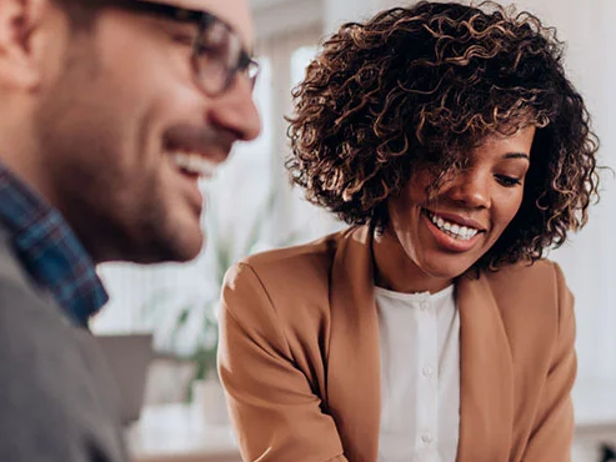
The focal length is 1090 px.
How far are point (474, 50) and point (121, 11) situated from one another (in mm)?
850

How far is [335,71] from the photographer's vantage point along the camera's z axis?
1675 mm

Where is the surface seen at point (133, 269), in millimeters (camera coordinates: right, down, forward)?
(-1013, 227, 6616)

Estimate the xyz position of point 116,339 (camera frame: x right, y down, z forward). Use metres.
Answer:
(-0.55, 0.32, 3.27)

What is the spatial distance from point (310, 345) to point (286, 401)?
0.29 feet

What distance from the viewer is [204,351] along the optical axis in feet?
11.8

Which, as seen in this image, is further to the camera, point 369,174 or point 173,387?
point 173,387

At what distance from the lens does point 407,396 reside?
1588 mm

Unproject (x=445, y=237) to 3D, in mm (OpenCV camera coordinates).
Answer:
(193, 10, 1524)

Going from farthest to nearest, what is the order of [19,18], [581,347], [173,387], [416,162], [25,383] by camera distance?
[173,387]
[581,347]
[416,162]
[19,18]
[25,383]

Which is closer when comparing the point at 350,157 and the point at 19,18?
the point at 19,18

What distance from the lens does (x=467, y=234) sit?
1.53 m

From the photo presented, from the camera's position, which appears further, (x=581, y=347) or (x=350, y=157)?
(x=581, y=347)

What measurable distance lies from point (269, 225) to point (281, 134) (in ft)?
1.91

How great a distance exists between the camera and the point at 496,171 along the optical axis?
4.97 ft

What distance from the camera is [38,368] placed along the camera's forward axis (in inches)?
24.5

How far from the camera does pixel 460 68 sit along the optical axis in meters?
1.53

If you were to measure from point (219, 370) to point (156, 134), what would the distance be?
0.84m

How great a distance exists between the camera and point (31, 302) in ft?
2.10

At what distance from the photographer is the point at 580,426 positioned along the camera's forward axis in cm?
299

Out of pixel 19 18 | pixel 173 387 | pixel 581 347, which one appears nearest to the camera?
pixel 19 18

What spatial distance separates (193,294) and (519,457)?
4.68m

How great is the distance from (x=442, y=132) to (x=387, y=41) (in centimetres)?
20
